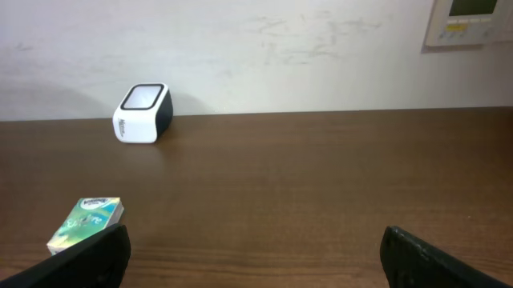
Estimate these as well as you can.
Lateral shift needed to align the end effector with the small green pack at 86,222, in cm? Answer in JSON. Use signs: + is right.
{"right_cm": -19.9}
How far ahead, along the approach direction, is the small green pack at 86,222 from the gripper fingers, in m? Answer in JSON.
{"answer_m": 0.165}
